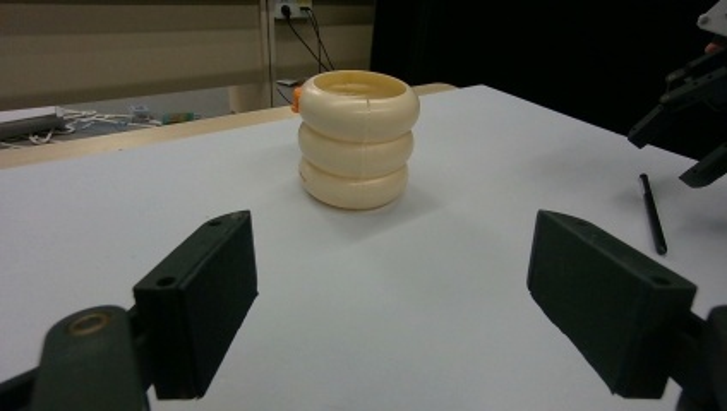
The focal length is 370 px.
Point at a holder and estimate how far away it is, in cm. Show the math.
Pixel: (359, 142)
Edge pixels: (299, 140), (412, 140)
Size in the image = 412 - 299 = 113 px
Real size ≈ 9.6 cm
Depth = focal length * real size / size in the image = 370 * 9.6 / 113 = 31.4 cm
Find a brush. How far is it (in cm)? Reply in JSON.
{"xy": [652, 213], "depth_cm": 35.9}
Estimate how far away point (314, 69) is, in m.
1.764
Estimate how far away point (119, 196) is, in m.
0.322
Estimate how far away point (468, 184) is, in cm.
38.8
